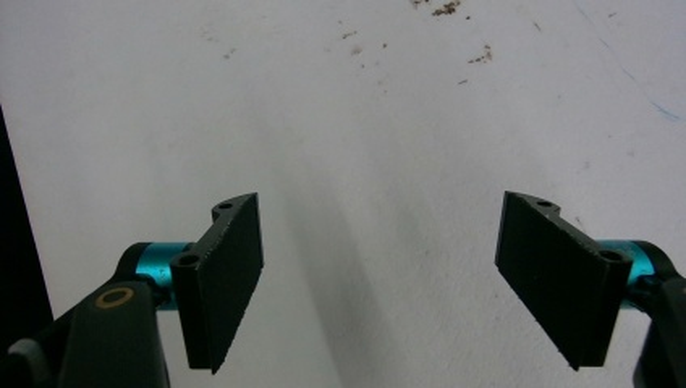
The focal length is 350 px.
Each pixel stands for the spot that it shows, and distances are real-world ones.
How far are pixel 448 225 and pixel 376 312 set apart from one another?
0.052 metres

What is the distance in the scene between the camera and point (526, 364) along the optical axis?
5.83 inches

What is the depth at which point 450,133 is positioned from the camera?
17.3cm

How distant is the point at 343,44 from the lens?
0.186 metres

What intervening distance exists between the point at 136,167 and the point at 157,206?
24 mm

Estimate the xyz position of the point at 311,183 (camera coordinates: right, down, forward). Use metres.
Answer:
(-0.015, -0.005, 0.170)

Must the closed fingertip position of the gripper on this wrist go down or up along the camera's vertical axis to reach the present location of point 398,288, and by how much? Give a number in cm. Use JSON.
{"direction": "down", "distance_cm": 3.6}

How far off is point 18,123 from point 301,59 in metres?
0.154

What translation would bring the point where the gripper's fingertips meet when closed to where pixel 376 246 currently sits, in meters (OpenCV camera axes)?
(0.007, 0.018, 0.050)

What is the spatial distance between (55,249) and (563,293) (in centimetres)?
20.9

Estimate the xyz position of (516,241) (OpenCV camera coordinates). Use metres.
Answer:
(0.047, 0.013, 0.095)

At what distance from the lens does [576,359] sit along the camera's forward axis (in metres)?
0.074

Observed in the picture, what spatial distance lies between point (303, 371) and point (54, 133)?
0.176 metres

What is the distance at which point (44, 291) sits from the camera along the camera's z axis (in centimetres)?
16.5

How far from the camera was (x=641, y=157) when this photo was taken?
6.54 inches

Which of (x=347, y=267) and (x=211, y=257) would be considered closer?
(x=211, y=257)

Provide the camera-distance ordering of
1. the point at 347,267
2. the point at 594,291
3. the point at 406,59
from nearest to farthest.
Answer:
the point at 594,291, the point at 347,267, the point at 406,59

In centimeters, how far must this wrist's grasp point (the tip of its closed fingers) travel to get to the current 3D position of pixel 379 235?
5.3

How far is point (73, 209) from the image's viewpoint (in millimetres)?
173

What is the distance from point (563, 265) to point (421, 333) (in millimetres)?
89

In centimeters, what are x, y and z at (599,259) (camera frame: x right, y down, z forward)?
(5.0, 1.3, 6.8)

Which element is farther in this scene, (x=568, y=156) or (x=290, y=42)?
(x=290, y=42)

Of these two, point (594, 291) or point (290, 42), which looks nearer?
point (594, 291)

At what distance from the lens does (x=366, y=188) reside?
6.64 inches

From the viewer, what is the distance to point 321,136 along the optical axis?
17.5cm

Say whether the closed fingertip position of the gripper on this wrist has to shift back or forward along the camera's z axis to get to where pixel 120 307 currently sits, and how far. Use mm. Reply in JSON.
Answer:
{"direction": "back", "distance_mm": 53}

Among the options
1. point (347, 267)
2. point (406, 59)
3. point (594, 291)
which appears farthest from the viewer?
point (406, 59)
